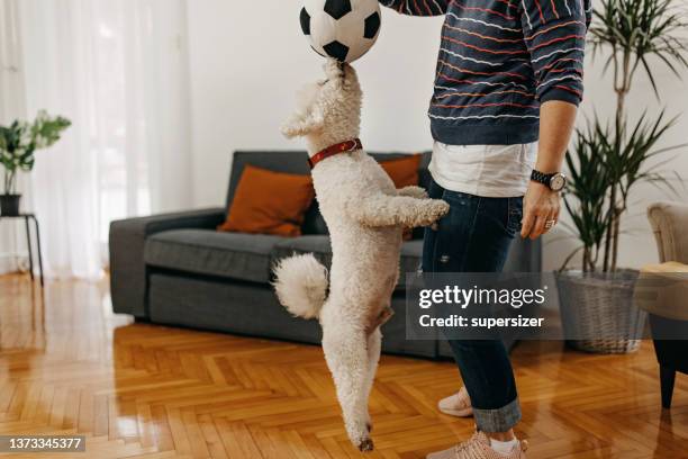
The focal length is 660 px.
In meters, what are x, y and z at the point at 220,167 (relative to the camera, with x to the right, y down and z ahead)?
(-0.78, -0.39, 4.17)

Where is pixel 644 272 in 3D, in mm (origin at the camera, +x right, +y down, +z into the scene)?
(925, 133, 2031)

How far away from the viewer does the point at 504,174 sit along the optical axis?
1352 mm

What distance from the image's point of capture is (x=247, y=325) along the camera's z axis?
2.88m

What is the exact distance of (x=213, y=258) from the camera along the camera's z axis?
288cm

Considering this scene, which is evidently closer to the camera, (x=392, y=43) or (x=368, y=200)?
(x=368, y=200)

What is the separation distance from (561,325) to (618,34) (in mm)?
1234

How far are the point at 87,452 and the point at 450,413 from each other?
1068 mm

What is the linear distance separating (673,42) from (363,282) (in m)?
2.05

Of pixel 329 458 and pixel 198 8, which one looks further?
pixel 198 8

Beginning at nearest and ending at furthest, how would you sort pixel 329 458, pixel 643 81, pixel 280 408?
1. pixel 329 458
2. pixel 280 408
3. pixel 643 81

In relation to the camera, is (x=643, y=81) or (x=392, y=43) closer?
(x=643, y=81)

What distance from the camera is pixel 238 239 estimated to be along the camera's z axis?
2928 mm

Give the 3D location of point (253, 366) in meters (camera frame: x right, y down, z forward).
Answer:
(-0.35, 0.53, 2.55)

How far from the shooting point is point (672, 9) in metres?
2.77

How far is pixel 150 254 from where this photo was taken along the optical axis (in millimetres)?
3047

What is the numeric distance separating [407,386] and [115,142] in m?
2.78

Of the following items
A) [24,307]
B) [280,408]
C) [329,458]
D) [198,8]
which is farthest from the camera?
[198,8]

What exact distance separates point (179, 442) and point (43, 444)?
1.26 feet

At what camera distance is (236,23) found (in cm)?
396

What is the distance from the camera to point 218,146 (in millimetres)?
4145

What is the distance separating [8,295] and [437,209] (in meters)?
3.15

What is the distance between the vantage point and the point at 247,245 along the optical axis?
2.84m
